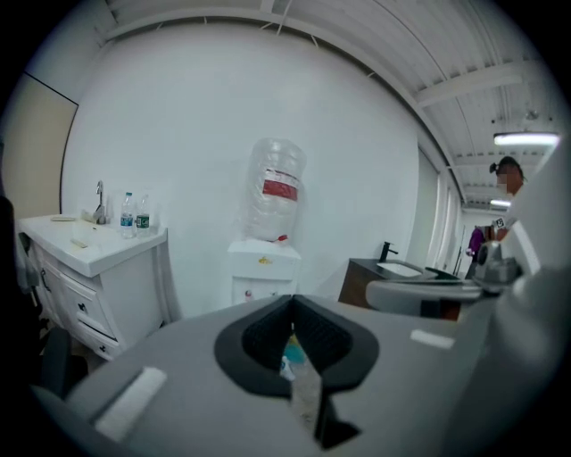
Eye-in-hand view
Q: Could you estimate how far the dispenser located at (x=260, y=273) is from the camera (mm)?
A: 482 millimeters
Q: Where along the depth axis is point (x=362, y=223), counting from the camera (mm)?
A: 958 millimeters
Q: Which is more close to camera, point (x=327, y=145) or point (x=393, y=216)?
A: Point (x=327, y=145)
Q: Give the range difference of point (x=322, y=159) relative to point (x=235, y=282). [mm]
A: 310 millimeters
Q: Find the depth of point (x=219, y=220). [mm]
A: 653 millimeters
